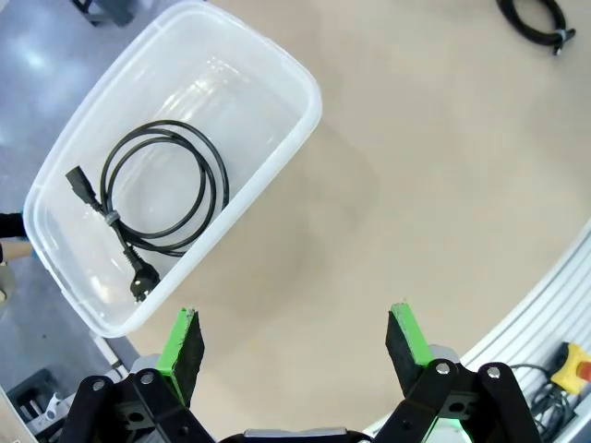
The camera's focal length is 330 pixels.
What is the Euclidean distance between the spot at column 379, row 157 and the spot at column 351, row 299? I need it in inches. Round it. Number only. 7
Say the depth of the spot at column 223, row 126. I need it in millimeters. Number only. 391
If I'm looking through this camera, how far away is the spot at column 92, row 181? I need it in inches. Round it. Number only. 16
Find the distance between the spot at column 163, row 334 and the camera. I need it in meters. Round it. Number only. 0.41
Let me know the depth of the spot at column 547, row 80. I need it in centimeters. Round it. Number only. 34
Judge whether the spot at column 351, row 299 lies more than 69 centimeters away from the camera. No.
